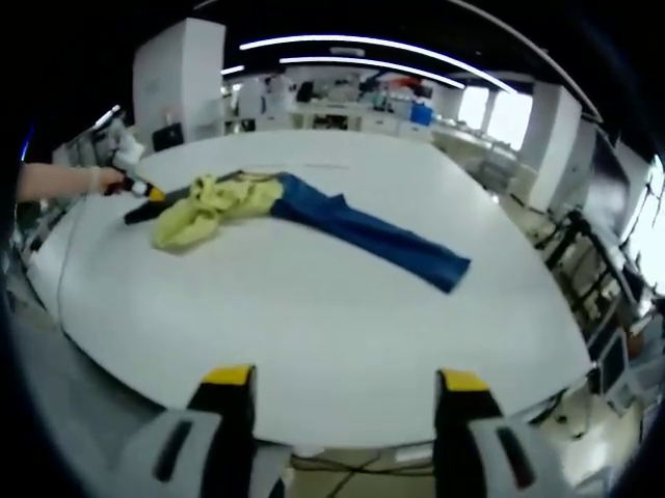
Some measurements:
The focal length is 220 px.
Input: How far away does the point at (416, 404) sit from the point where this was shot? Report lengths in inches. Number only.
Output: 6.3
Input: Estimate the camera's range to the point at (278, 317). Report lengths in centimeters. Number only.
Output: 21.6
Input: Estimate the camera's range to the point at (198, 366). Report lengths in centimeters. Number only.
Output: 16.5
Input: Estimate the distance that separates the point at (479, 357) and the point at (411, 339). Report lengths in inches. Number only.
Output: 3.4
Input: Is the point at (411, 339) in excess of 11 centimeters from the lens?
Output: yes
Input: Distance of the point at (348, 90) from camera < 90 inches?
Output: no
